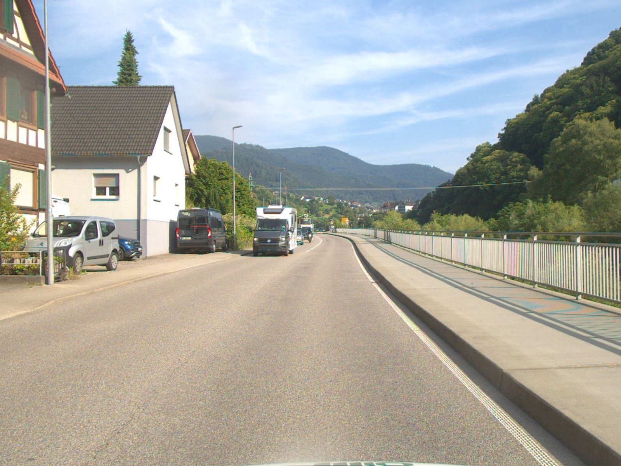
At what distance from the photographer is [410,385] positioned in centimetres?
639

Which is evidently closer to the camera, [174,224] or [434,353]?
[434,353]

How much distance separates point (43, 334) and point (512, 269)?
441 inches

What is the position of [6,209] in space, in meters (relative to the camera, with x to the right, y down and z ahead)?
(-8.41, -0.62, 17.59)

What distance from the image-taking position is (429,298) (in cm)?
1247

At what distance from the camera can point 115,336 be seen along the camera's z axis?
30.0 feet

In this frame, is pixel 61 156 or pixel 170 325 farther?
pixel 61 156

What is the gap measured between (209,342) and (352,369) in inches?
93.3

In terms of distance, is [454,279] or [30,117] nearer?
[454,279]

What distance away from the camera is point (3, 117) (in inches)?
738

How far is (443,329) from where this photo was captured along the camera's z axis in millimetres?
9448

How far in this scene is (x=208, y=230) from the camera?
119 ft

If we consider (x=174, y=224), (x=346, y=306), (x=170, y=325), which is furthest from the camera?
(x=174, y=224)

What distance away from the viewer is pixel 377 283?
18.6 meters

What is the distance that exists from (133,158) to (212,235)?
652 cm

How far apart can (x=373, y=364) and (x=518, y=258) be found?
9154 mm

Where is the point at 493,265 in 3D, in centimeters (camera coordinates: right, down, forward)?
(519, 87, 1759)

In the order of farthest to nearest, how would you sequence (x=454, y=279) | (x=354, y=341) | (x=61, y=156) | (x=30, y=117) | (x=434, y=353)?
1. (x=61, y=156)
2. (x=30, y=117)
3. (x=454, y=279)
4. (x=354, y=341)
5. (x=434, y=353)

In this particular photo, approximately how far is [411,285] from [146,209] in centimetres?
1995

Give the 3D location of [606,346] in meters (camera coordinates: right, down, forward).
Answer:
(3.41, 1.25, 7.14)

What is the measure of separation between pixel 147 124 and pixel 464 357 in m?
28.9

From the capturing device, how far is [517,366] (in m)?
6.37

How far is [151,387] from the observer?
6.16 meters
